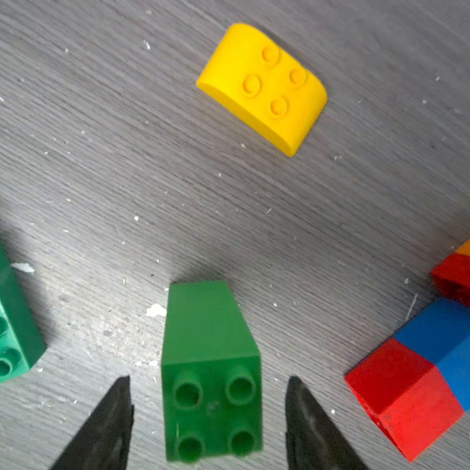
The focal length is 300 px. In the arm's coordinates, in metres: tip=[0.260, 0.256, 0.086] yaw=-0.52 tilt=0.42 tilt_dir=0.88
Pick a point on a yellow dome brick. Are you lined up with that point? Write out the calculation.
Yellow dome brick: at (261, 88)
Where the gripper would land: (216, 391)
Offset right in the image ~ 0.024 m
Offset up in the image ~ 0.105 m
Image right, in the arm's axes = (cos(yaw), sin(yaw)) = (cos(-0.52), sin(-0.52)) = (0.868, -0.497)
Image up, in the arm's axes = (-sin(yaw), cos(yaw)) = (0.497, 0.868)
Move = offset right * image right + offset up * image up = 0.024 * (0.868, -0.497) + 0.105 * (0.497, 0.868) = (0.073, 0.079) m
New position = tip + move = (0.260, 0.256) + (0.073, 0.079) = (0.333, 0.335) m
Distance to move = sqrt(0.073**2 + 0.079**2) = 0.108 m
Lined up (within 0.02 m)? 0.108 >= 0.02, so no
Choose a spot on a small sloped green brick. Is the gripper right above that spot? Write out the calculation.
Small sloped green brick: at (212, 368)
Where the gripper would land: (216, 391)
Offset right in the image ~ -0.001 m
Offset up in the image ~ 0.011 m
Image right, in the arm's axes = (cos(yaw), sin(yaw)) = (cos(-0.52), sin(-0.52)) = (0.868, -0.497)
Image up, in the arm's axes = (-sin(yaw), cos(yaw)) = (0.497, 0.868)
Move = offset right * image right + offset up * image up = -0.001 * (0.868, -0.497) + 0.011 * (0.497, 0.868) = (0.005, 0.010) m
New position = tip + move = (0.260, 0.256) + (0.005, 0.010) = (0.265, 0.266) m
Distance to move = sqrt(0.005**2 + 0.010**2) = 0.011 m
Lined up (within 0.02 m)? 0.011 < 0.02, so yes
